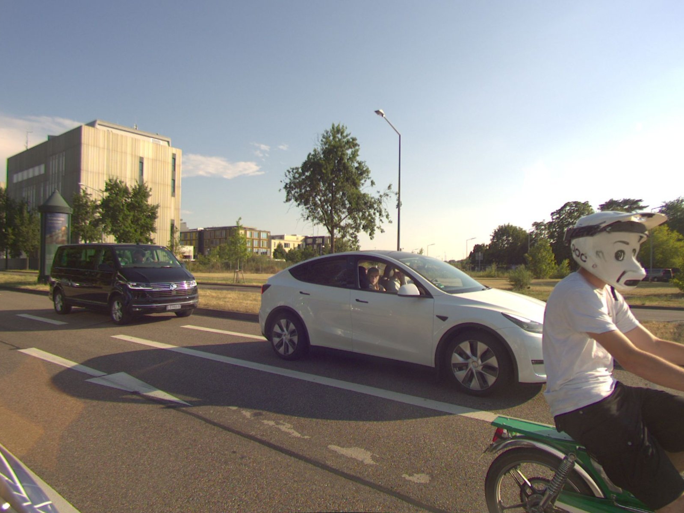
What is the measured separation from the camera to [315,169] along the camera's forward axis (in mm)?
27250

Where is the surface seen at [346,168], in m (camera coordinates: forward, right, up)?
(26.80, 0.27, 5.38)

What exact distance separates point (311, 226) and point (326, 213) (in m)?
2.55

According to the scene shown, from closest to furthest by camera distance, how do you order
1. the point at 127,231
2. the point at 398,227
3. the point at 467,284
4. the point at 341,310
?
the point at 341,310, the point at 467,284, the point at 398,227, the point at 127,231

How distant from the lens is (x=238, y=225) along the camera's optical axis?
3536cm

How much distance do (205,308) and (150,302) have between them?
2.38 meters

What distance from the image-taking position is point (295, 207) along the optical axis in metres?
29.6

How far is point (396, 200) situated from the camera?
93.1 feet

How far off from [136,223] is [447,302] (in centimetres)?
4898

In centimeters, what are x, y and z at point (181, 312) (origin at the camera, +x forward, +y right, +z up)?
(1120, -418, -142)

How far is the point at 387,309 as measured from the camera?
528 cm

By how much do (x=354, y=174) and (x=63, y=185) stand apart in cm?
6911

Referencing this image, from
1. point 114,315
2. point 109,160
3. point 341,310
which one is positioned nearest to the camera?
point 341,310

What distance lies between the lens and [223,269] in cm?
7878

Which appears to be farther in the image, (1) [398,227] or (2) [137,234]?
(2) [137,234]

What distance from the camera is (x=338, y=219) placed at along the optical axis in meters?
33.4

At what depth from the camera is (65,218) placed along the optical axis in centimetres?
2469

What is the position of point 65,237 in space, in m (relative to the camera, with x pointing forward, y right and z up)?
(24.71, -15.87, 1.05)

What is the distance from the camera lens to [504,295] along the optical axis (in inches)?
203

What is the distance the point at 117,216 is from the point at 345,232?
27159 mm

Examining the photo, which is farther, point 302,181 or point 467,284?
point 302,181

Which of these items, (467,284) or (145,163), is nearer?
(467,284)

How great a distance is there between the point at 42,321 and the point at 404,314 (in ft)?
33.7
